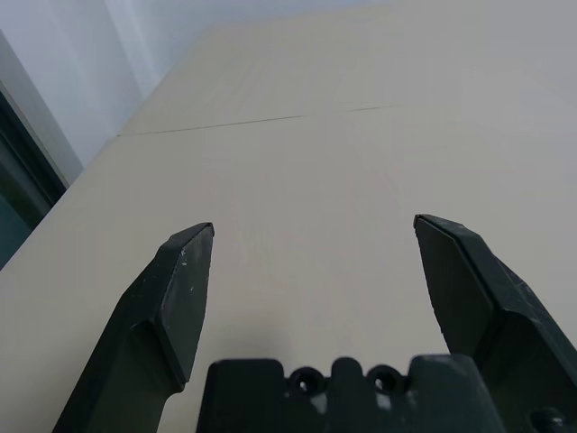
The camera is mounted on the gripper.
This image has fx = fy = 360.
Question: Find the distance between pixel (397, 390) and pixel (385, 377). (Unit: centimeters) Just the number.
Answer: 0.4

Question: how far is pixel (436, 345) from pixel (502, 367) in real life
(Unit: centimeters) Just the number.
Answer: 13.1

Question: Is pixel (148, 365) less than 15 centimeters from the camera? True or false?
Answer: true

Question: I need to know which of pixel (436, 345) and pixel (515, 407) is farther from the camera.
Answer: pixel (436, 345)

Question: Checking: how far is pixel (385, 377) from my camera right now? (Unit: centimeters) Just the number.
Answer: 6.4

Question: How far is pixel (502, 367) from where the picture was taken? (Unit: centimeters) Just the number.
Answer: 8.0

Question: Pixel (397, 390) — depth? (Unit: centimeters) Just the number.
Answer: 6.0

